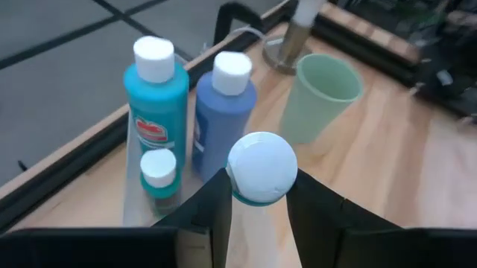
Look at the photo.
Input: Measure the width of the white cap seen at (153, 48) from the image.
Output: Approximately 2.6 centimeters
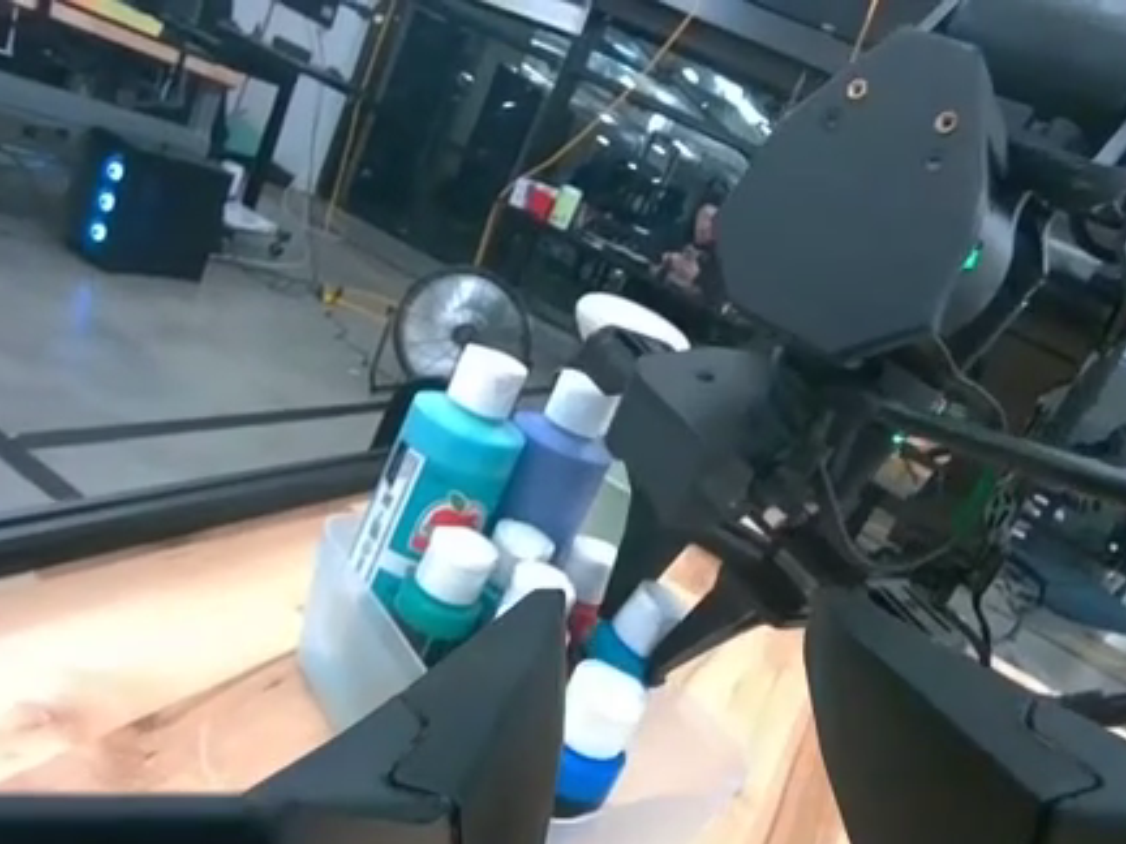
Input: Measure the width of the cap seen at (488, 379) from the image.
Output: Approximately 2.7 centimeters
